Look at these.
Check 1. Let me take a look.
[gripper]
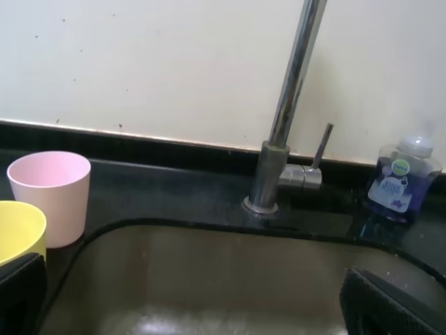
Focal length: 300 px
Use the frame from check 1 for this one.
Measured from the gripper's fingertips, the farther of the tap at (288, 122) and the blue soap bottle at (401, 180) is the blue soap bottle.
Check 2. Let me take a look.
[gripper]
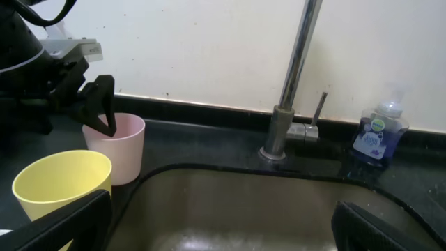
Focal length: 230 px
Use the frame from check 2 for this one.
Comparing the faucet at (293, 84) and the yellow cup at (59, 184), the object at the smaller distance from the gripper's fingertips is the yellow cup.
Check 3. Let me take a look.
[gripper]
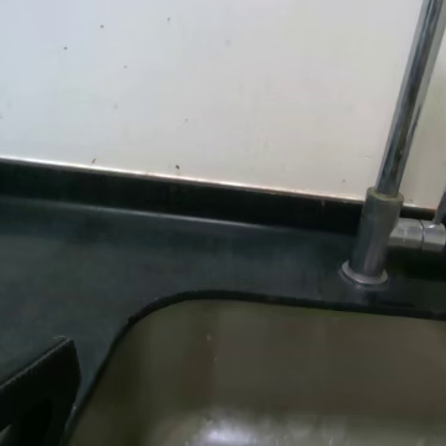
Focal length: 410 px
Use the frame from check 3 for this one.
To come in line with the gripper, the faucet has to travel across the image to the left.
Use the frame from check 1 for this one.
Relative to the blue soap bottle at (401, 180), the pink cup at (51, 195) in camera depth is closer.
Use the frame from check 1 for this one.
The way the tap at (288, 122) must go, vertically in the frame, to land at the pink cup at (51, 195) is down.
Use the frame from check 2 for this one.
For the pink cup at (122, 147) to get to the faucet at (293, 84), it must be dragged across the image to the right.
